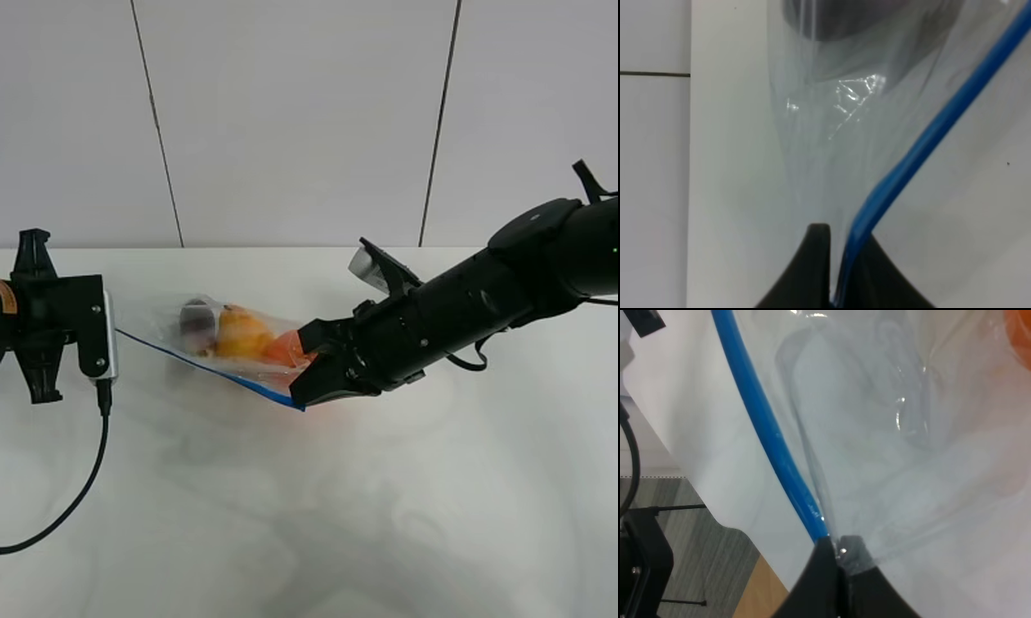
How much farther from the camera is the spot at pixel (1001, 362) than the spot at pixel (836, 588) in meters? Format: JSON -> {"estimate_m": 0.133}
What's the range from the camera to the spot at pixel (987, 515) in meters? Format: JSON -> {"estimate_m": 0.226}
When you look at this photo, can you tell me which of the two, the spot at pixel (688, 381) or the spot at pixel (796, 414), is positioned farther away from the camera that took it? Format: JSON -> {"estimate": "spot at pixel (688, 381)"}
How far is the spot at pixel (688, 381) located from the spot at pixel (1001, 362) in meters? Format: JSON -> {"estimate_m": 0.377}
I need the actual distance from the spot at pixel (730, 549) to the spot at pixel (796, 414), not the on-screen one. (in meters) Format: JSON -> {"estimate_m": 1.419}
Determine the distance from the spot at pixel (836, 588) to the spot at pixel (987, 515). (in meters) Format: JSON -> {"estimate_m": 0.163}
